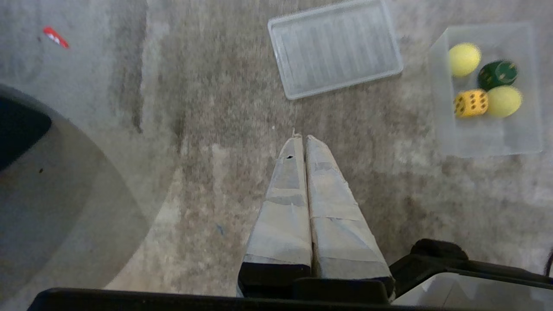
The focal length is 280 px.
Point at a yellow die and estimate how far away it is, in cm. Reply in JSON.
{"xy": [471, 99], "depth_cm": 57.6}
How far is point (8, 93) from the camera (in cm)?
60.8
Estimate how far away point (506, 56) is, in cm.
60.8
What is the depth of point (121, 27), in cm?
62.1
